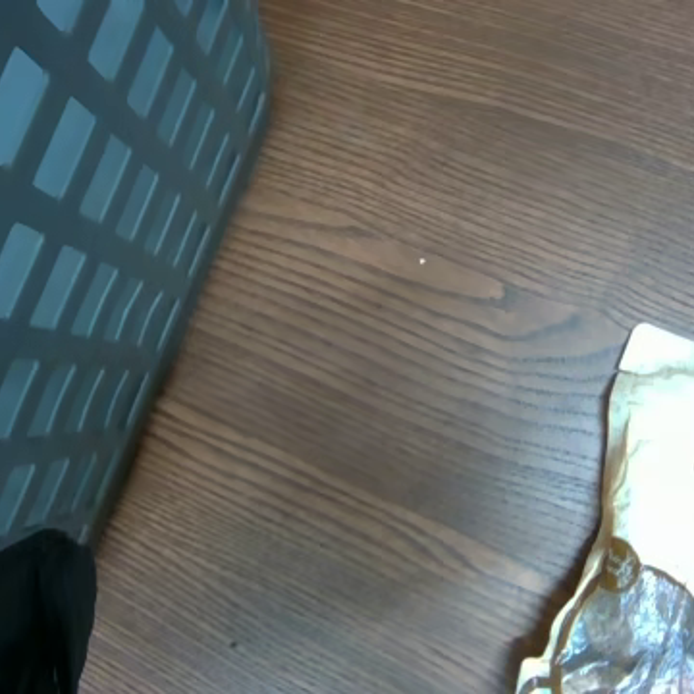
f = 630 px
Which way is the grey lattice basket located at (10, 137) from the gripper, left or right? left
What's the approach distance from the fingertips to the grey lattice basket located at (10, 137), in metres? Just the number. 0.09
